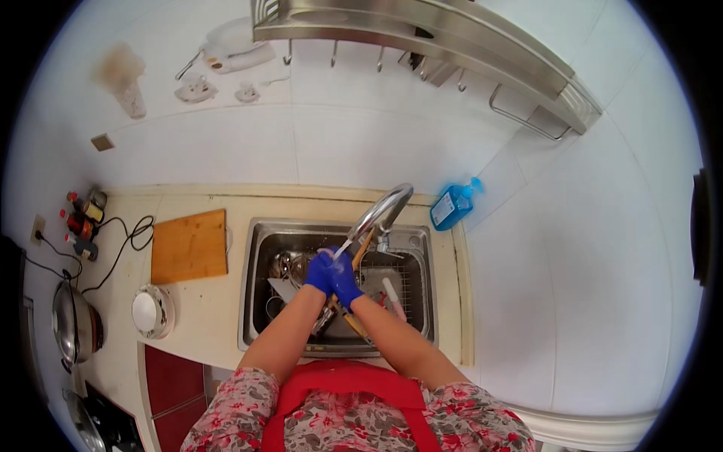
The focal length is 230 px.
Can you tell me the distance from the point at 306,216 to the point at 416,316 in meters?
0.500

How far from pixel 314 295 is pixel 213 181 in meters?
0.573

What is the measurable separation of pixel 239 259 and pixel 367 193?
472 millimetres

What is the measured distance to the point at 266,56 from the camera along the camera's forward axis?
31.7 centimetres

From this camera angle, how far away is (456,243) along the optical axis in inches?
30.54

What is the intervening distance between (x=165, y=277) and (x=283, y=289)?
43.7cm

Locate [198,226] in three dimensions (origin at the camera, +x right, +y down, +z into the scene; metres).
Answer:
(-0.535, -0.007, 0.659)

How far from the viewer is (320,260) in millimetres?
502

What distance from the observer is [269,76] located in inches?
14.38

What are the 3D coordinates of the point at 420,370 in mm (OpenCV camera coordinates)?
(109, 239, 326)

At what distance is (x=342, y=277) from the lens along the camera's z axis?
0.481 metres

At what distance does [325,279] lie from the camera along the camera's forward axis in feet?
1.563

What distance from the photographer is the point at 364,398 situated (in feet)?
0.779

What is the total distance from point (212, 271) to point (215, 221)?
172 millimetres

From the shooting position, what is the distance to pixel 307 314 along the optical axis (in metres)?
0.416

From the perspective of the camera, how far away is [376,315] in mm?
423

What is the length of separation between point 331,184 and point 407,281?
1.426 feet

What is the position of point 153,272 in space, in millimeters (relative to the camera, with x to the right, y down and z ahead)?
(-708, 155, 572)
